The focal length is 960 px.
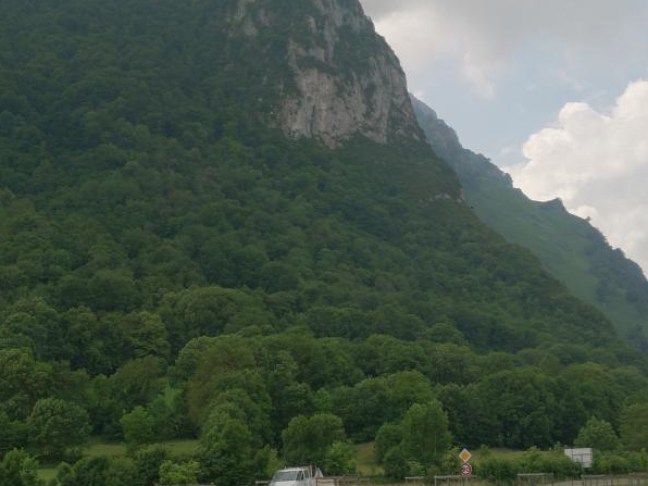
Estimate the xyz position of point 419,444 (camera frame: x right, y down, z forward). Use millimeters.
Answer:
(7224, 15382, 73593)

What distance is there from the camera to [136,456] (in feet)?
216

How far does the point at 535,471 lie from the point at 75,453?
119 ft

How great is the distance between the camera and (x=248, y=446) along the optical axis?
6745 cm

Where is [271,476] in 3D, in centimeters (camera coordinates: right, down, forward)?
(-378, 1672, 6837)

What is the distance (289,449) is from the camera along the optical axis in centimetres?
7662

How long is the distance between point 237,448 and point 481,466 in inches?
753

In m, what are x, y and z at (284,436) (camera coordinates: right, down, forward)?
(-3.27, 15.91, 78.60)

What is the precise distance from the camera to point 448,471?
236ft

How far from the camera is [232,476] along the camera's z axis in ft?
210

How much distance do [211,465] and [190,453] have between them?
4.25 meters

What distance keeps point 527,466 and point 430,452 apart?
7740mm

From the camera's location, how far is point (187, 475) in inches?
2240

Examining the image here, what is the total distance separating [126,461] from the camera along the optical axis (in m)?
61.6

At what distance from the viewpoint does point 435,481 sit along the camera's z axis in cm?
5558

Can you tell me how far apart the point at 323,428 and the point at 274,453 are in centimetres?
445

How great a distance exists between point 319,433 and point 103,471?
69.6 ft

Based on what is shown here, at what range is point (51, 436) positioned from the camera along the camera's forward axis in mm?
76790
